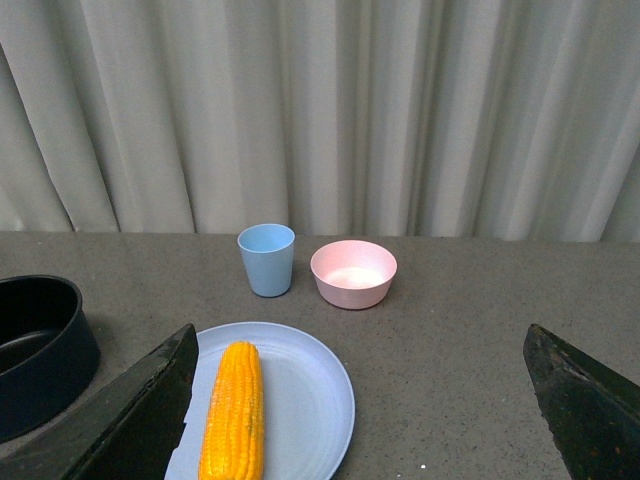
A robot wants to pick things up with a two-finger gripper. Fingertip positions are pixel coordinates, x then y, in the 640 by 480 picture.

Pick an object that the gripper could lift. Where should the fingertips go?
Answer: [[237, 266], [298, 264]]

